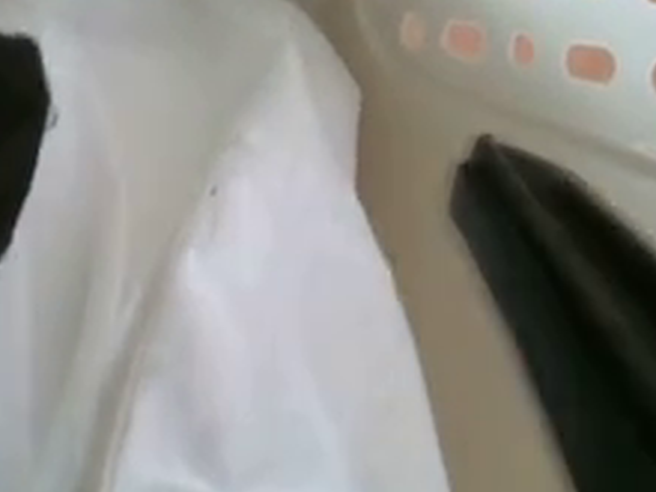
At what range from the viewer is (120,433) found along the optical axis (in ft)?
0.693

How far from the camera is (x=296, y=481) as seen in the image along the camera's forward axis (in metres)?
0.232

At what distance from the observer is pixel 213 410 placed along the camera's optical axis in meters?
0.228

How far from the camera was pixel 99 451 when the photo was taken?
0.692ft

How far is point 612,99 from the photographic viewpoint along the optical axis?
40.6 cm

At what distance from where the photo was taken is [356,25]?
49.3 cm

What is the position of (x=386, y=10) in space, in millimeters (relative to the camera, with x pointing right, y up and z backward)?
(25, 113, -484)

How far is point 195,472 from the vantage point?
0.216 meters

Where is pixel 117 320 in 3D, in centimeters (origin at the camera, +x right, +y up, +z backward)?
(-5.2, -1.9, -23.7)

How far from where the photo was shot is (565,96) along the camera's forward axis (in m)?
0.420

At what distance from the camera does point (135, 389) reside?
22.0 centimetres

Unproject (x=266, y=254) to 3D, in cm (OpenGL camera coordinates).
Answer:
(-1.8, -0.3, -27.3)
